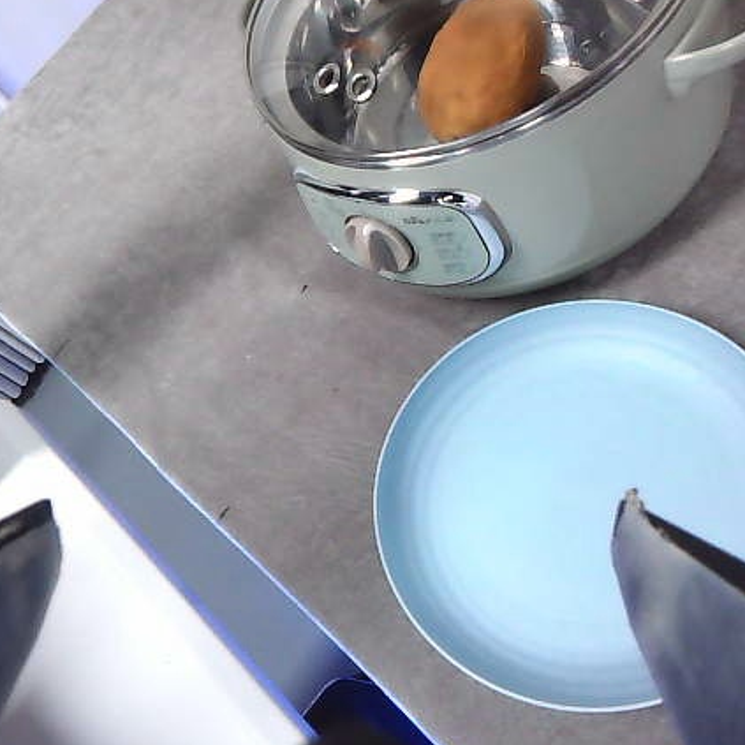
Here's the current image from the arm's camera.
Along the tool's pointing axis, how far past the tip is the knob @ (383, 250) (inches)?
11.5 inches
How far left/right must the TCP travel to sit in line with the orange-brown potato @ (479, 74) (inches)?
2.9 inches right
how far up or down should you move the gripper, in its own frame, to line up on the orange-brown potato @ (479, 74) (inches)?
2.5 inches up
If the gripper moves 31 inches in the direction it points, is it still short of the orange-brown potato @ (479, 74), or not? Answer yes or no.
No
